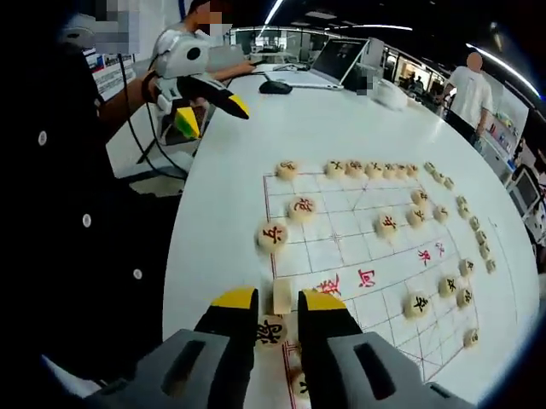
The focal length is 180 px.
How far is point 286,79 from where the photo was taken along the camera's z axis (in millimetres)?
568

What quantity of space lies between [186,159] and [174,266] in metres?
0.32

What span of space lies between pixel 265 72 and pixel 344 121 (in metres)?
0.61

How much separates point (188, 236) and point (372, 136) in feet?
1.18

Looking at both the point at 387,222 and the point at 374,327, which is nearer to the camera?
the point at 374,327

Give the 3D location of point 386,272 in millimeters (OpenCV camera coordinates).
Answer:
(103, 63, 141)

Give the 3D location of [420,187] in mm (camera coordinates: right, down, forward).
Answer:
(225, -30, 219)

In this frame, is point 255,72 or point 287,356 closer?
point 287,356

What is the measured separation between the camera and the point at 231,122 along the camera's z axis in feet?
1.06

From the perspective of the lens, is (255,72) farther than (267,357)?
Yes

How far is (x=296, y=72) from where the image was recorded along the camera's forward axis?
2.289ft

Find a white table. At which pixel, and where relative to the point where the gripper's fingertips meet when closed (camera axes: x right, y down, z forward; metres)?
(256, 128), offset (-0.050, -0.196, 0.176)

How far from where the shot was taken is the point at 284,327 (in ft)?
0.34

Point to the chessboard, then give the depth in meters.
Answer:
[358,256], 0.153 meters

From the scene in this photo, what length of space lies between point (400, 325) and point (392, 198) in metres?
0.15

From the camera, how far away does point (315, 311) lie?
82 millimetres

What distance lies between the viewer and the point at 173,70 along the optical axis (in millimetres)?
173

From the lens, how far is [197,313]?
11.6 cm

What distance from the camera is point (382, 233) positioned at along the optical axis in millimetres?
163
